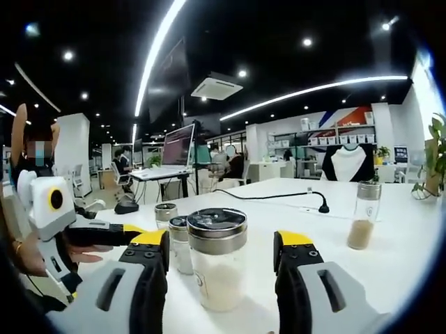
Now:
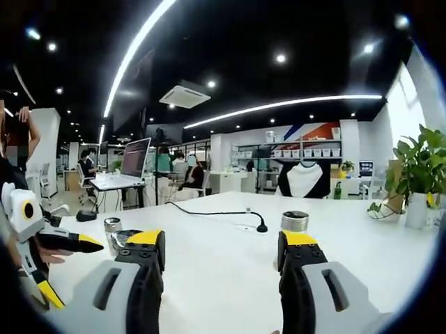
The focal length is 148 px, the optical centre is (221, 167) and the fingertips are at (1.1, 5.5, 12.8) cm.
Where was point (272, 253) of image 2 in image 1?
[340, 234]
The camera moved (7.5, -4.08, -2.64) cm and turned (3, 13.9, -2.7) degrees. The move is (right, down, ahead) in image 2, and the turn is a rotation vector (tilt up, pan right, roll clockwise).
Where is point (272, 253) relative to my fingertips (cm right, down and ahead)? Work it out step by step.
Same point in image 1: (340, 234)
Lens distortion: too large to triangulate
Estimated depth: about 30.1 cm
Right of the camera: about 12.6 cm
Down from the camera: about 21.3 cm
Offset = (right, down, depth) - fingertips = (12.6, 21.3, 30.1) - (1.1, 5.5, 12.8) = (11.5, 15.8, 17.3) cm
Is that point where the fingertips would close? no
